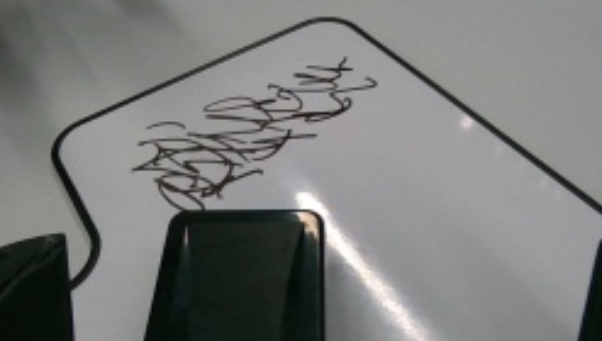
distance from camera to the point at (569, 135):
0.227 meters
distance from camera to the point at (30, 71):
0.275 meters
distance from camera to the point at (464, 293):
0.176 meters
distance from camera to the point at (130, 247):
0.193 meters
